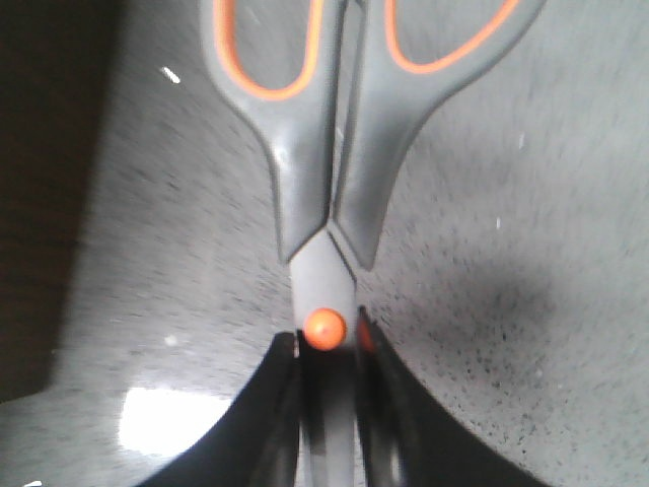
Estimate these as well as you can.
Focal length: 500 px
How far from the camera would you say the surface at (243,442) is?
1) 7.1 centimeters
2) 3.4 centimeters
3) 1.6 centimeters
4) 0.8 centimeters
-> 1
whether the surface at (464,59) is farther from the viewer than the surface at (465,250)
1) Yes
2) No
-> 2
Is the surface at (460,402) less than 50 centimeters out from the lens?
1) Yes
2) No
-> 1
What's the depth of the surface at (183,208) in this frame?
1) 29.2 centimeters
2) 59.5 centimeters
3) 41.7 centimeters
4) 85.0 centimeters
-> 1
